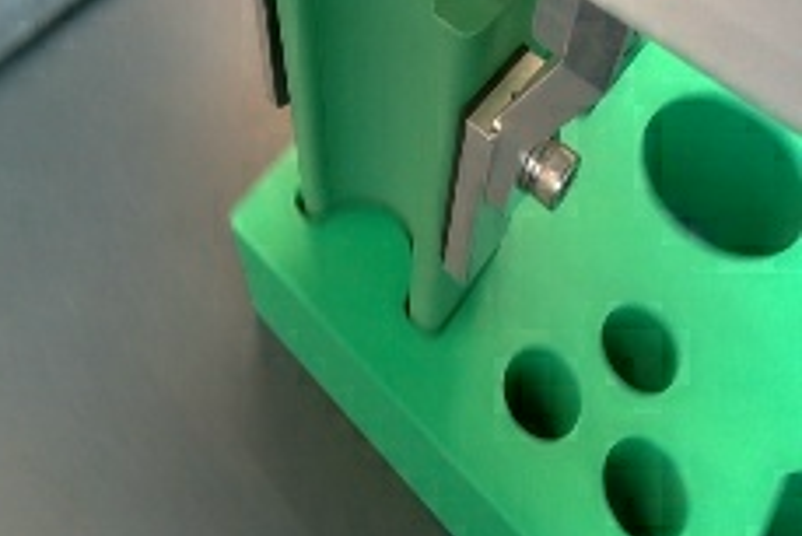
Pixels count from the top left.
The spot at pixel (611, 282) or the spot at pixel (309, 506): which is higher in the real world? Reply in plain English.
Of the spot at pixel (611, 282) and the spot at pixel (309, 506), the spot at pixel (611, 282) is higher.
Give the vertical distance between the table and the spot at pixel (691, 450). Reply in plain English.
The spot at pixel (691, 450) is 49 millimetres above the table.
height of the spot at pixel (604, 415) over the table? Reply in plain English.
The spot at pixel (604, 415) is 48 millimetres above the table.
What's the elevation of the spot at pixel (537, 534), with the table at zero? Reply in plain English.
Measured up from the table, the spot at pixel (537, 534) is at 48 millimetres.
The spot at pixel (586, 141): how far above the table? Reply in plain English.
Measured up from the table, the spot at pixel (586, 141) is at 49 millimetres.
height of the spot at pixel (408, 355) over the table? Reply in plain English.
The spot at pixel (408, 355) is 48 millimetres above the table.
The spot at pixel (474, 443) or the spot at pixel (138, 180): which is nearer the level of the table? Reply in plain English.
The one that's lower is the spot at pixel (138, 180).
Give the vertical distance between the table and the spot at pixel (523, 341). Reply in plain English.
Measured up from the table, the spot at pixel (523, 341) is at 47 millimetres.
